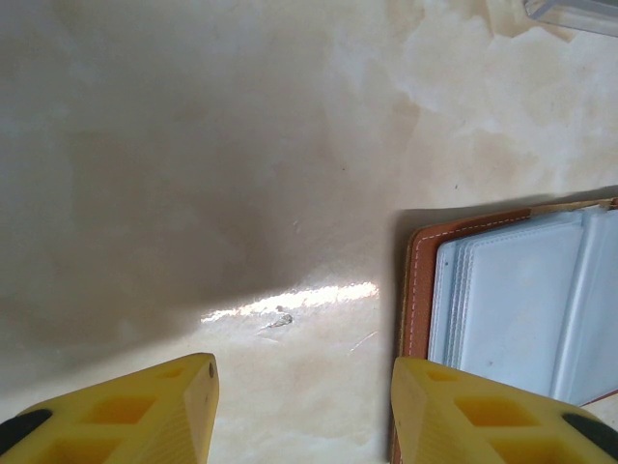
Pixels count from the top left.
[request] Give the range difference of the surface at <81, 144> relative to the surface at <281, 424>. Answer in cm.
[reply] -4.4 cm
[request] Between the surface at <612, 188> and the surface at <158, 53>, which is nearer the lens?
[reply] the surface at <158, 53>
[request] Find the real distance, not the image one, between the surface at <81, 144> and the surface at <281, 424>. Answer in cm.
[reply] 10.5 cm
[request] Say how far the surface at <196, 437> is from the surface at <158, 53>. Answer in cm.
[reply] 8.3 cm
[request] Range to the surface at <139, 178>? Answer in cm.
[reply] 9.1 cm
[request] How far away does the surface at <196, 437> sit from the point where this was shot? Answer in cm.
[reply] 7.7 cm
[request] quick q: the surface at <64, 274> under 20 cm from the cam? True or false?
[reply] true
